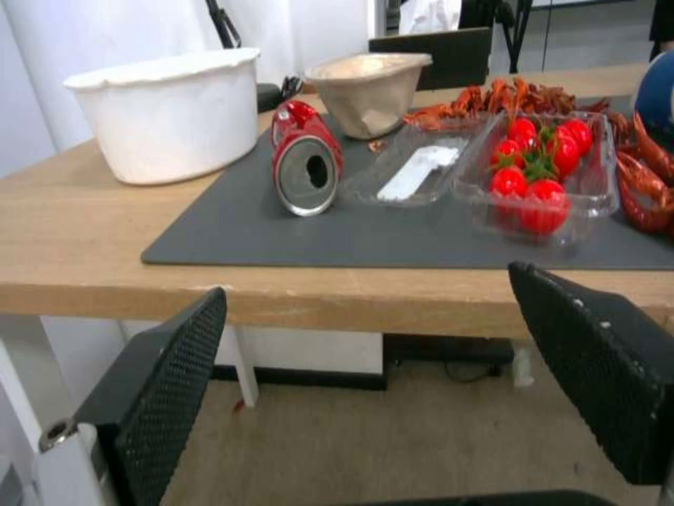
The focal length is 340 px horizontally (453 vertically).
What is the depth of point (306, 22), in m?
0.736
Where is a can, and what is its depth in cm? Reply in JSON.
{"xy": [307, 152], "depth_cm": 28.2}
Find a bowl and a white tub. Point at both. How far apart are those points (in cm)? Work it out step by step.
Bowl: at (366, 90), depth: about 40.2 cm
White tub: at (174, 118), depth: about 36.7 cm
Difference across the image: about 21.2 cm
Depth difference = 40.2 - 36.7 = 3.5 cm
Total distance = sqrt(difference across the image^2 + depth difference^2) = sqrt(21.2^2 + 3.5^2) = 21.5 cm
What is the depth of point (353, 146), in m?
0.441
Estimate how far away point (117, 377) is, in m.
0.078
